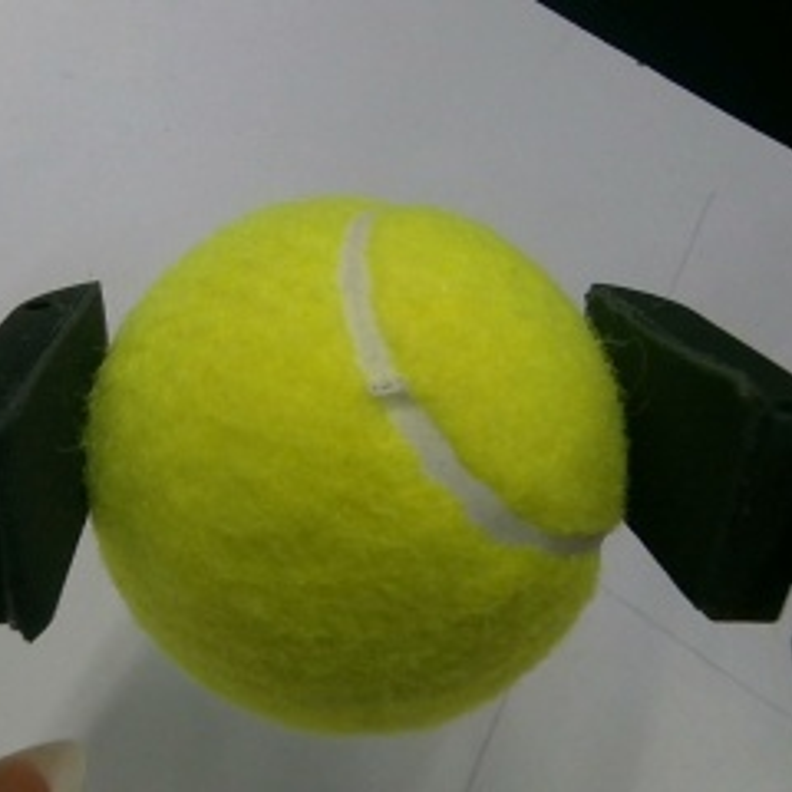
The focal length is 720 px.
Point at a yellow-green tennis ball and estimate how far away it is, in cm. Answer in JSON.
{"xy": [358, 453], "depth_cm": 7.1}
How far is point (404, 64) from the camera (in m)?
0.29
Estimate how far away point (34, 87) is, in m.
0.23
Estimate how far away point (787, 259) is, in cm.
28.4
